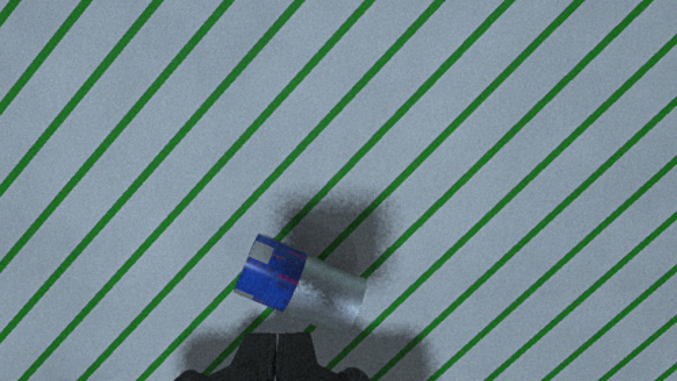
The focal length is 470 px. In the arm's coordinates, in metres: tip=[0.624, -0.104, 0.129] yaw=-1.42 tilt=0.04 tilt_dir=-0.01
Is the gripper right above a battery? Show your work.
Battery: pixel (301, 286)
Where the gripper would land: (284, 285)
Offset right in the picture: about 0.008 m
Offset up in the picture: about 0.000 m
Picture right, in the arm's axes = (cos(yaw), sin(yaw)) = (cos(-1.42), sin(-1.42)) = (0.150, -0.989)
Picture up, in the arm's axes = (-sin(yaw), cos(yaw)) = (0.989, 0.150)
Move = offset right * picture right + offset up * picture up = 0.008 * (0.150, -0.989) + 0.000 * (0.989, 0.150) = (0.001, -0.008) m
Target = tip + move = (0.624, -0.104) + (0.001, -0.008) = (0.625, -0.112) m
Length of the move = sqrt(0.001^2 + (-0.008)^2) = 0.008 m
Lined up (within 0.02 m)? 0.008 < 0.02, so yes
